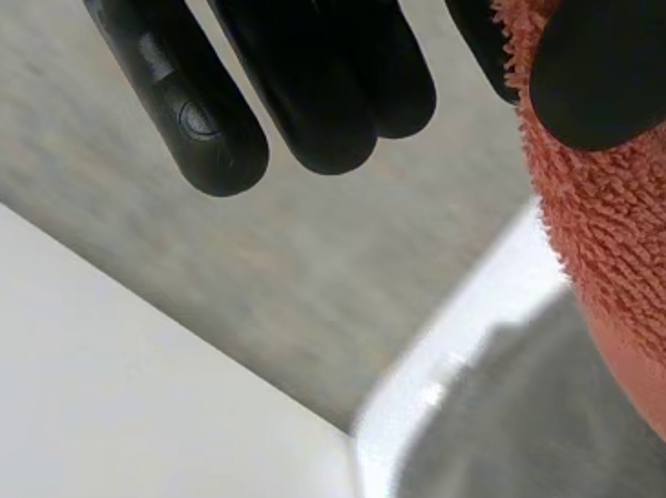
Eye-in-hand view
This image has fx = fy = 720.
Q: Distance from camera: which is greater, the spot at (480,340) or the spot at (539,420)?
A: Of the spot at (480,340) and the spot at (539,420), the one farther from the camera is the spot at (480,340).
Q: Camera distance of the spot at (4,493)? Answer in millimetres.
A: The z-distance from the camera to the spot at (4,493) is 461 mm.
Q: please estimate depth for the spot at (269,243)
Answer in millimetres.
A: Looking through the camera, the spot at (269,243) is about 753 mm away.
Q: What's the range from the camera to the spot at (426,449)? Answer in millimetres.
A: The spot at (426,449) sits 583 mm from the camera.
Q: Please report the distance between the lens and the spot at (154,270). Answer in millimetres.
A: The distance between the lens and the spot at (154,270) is 753 mm.
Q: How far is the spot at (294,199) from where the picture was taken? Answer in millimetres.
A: The z-distance from the camera to the spot at (294,199) is 741 mm.
